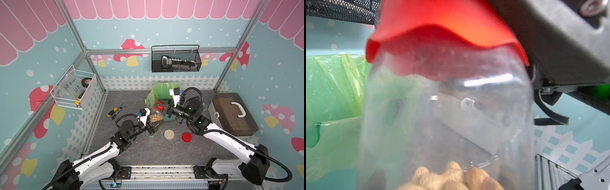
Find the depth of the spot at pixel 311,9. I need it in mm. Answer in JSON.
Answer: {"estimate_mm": 255}
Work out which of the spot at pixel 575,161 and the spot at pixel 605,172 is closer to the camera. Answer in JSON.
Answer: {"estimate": "spot at pixel 605,172"}
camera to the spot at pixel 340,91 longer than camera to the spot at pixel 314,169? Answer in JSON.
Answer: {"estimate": true}
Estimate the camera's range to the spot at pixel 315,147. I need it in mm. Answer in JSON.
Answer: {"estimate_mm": 117}
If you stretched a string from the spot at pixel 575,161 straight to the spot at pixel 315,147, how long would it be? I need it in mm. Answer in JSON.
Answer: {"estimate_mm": 819}
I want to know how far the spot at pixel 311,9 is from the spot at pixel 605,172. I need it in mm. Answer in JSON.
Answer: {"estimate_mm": 663}
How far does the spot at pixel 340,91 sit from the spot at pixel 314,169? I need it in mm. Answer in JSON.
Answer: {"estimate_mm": 195}
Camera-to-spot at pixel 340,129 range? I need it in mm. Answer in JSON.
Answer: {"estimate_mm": 129}
